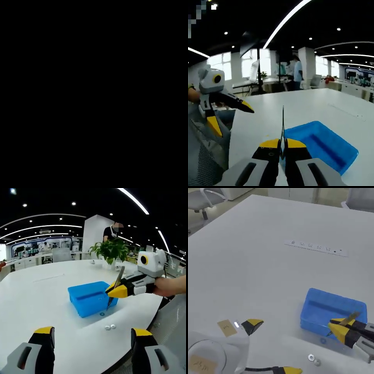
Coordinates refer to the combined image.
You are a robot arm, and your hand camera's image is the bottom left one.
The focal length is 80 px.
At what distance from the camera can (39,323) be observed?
0.605 ft

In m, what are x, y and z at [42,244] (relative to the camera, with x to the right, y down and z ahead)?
(-3.019, -2.282, 3.946)

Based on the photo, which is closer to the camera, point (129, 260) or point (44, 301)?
point (44, 301)

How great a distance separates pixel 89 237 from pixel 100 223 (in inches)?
27.85

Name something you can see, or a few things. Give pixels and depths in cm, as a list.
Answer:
- washers (109,327): 20.5 cm
- container (91,297): 33.5 cm
- tweezers (116,285): 19.6 cm

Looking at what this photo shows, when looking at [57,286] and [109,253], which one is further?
[109,253]

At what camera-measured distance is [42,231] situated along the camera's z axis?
3621 millimetres

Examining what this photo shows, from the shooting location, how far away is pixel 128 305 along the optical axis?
0.303 m

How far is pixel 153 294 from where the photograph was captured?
399 mm

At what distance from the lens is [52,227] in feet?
12.313

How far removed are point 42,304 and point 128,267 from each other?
3.554ft

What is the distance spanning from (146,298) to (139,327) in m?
0.217

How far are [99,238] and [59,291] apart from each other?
9.549 ft

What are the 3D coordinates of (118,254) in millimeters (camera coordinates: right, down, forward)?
(227, -243, 689)

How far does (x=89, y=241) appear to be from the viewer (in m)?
2.940

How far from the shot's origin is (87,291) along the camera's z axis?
13.30 inches

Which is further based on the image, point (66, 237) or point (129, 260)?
point (66, 237)

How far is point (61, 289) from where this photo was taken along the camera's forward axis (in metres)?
0.383
